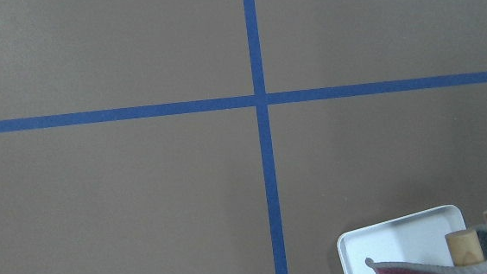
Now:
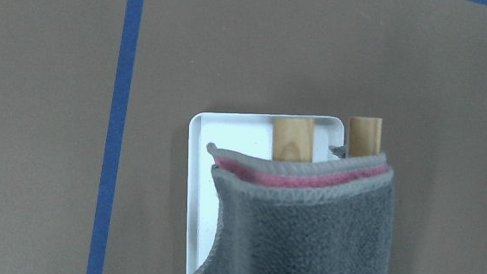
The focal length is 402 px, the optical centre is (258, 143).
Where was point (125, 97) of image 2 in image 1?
[281, 238]
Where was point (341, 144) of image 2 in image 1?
[463, 226]
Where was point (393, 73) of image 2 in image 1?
[480, 154]
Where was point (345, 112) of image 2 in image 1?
[454, 197]
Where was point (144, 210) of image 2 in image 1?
out of view
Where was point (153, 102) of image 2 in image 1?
[302, 236]
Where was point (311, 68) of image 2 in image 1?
[414, 171]
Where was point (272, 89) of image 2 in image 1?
[390, 197]
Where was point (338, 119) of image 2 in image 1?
[453, 205]
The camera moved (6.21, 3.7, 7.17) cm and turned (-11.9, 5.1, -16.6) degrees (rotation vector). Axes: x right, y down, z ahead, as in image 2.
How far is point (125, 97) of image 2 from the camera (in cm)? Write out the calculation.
Match in image 1: (281, 238)
Lens distortion: small
Without the rotation = (281, 238) rotated by (11.9, -5.1, 16.6) degrees = (230, 151)
Parallax in x = 230 - 125 = 105 px
Pixels from centre = 230 - 258 = -28 px
Depth = (focal length * move right - pixels from centre * move ahead) / parallax = (402 * 6.21 - (-28) * 7.17) / 105 = (2496.42 - (-200.76)) / 105 = 2697.18 / 105 = 25.7 cm
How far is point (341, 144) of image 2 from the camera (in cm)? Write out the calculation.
Match in image 1: (463, 226)
Lens distortion: small
Without the rotation = (463, 226) rotated by (11.9, -5.1, 16.6) degrees = (396, 187)
Parallax in x = 396 - 341 = 55 px
Pixels from centre = 396 - 258 = 138 px
Depth = (focal length * move right - pixels from centre * move ahead) / parallax = (402 * 6.21 - 138 * 7.17) / 55 = (2496.42 - 989.46) / 55 = 1506.96 / 55 = 27.4 cm
